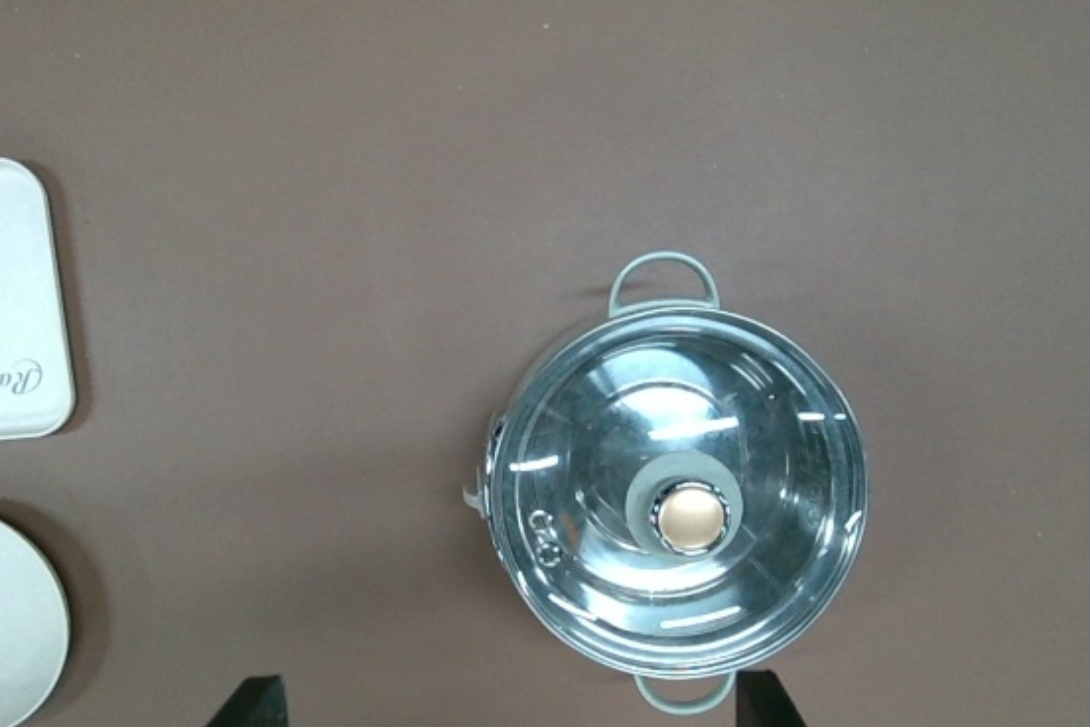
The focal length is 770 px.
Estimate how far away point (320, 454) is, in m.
0.620
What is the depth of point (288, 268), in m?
0.607
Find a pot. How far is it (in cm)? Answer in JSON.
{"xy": [669, 493], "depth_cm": 44.4}
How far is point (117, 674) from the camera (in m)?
0.638
